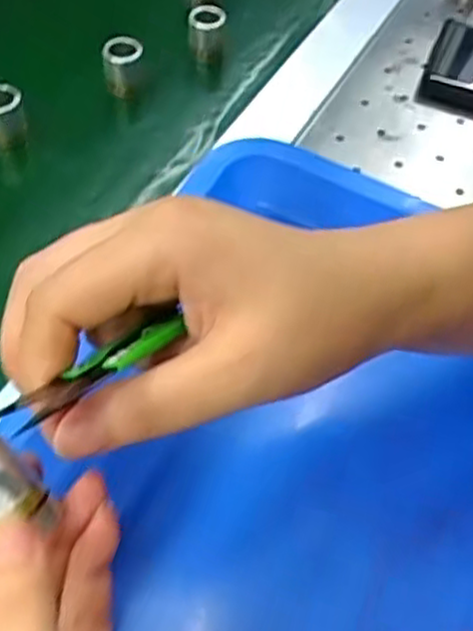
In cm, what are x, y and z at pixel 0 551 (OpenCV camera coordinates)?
(-6.1, 6.1, 19.7)

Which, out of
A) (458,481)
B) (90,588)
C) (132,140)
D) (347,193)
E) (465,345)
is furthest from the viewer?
(132,140)

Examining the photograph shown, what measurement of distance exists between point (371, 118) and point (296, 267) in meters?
0.274

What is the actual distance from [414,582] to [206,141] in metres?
0.274

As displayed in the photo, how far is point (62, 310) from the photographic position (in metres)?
0.202

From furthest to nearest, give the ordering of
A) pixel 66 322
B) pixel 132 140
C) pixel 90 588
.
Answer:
pixel 132 140 > pixel 90 588 > pixel 66 322

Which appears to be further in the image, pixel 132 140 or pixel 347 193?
pixel 132 140

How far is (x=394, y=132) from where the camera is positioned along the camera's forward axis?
447mm

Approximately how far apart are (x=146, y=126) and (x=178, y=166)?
0.112 feet

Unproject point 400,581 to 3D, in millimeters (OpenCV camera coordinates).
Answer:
(65, 105, 301)

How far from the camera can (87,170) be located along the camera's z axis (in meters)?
0.425

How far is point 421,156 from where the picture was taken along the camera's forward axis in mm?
437

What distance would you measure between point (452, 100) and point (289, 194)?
0.162 m

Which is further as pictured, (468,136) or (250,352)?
(468,136)

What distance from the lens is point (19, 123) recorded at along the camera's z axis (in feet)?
1.386

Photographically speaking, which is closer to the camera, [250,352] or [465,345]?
[250,352]

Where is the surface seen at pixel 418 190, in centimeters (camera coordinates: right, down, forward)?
(10.8, -7.5, 43.2)

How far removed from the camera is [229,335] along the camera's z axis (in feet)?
0.674

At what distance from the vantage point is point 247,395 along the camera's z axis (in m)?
0.206

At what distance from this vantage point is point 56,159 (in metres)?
0.427

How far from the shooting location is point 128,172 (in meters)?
0.420

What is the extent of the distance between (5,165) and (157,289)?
26.9cm

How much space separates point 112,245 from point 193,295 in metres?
0.026
